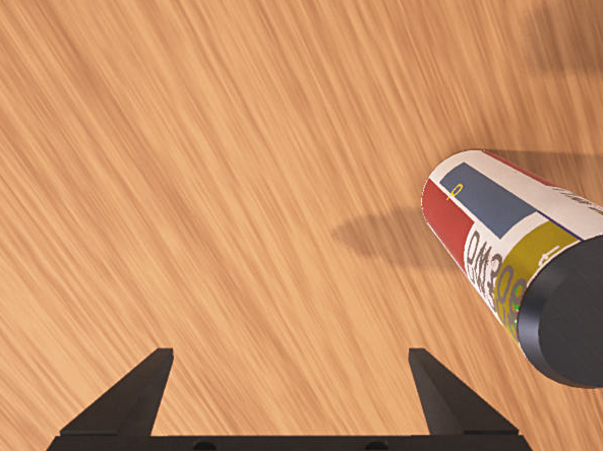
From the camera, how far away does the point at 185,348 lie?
11.71 inches

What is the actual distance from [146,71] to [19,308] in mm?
170

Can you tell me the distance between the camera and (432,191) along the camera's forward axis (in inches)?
9.40

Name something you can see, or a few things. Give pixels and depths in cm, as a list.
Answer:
- can (536, 263): 13.8 cm

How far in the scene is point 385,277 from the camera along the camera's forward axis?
0.914 ft

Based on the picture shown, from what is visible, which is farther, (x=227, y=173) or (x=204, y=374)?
(x=204, y=374)

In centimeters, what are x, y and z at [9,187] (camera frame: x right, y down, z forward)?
(-16.6, -2.2, 26.2)

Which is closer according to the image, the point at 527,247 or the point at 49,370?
the point at 527,247

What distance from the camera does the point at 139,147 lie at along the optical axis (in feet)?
0.833

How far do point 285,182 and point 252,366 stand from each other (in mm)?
125

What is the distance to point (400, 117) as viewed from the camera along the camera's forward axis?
247 mm

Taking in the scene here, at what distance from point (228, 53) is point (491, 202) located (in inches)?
5.83

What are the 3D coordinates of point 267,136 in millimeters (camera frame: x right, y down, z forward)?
(-18, -48, 251)

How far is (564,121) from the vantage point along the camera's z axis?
0.246 metres

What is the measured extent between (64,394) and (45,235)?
0.115 meters

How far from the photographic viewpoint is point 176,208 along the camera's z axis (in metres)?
0.266

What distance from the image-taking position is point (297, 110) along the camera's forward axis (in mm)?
246
